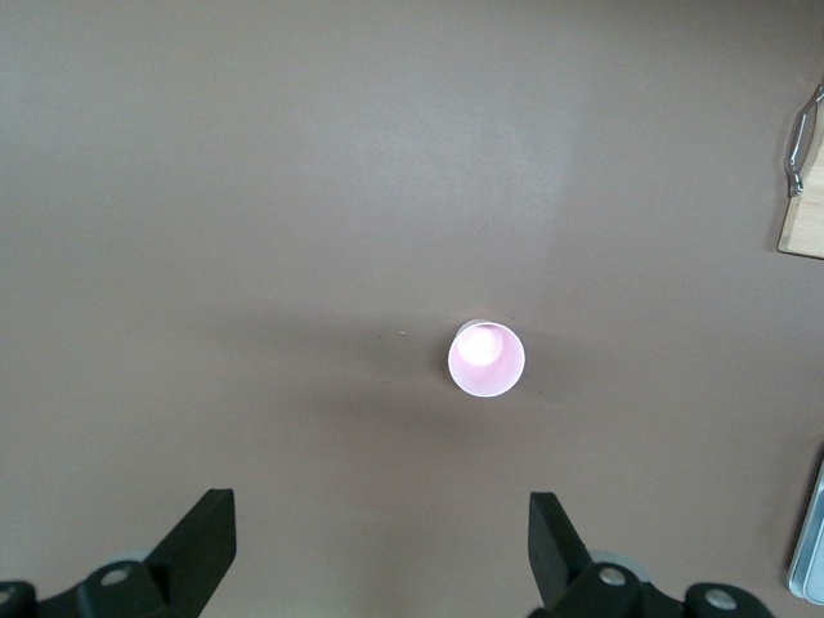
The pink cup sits 23.0 inches from the camera.
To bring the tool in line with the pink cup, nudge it right.
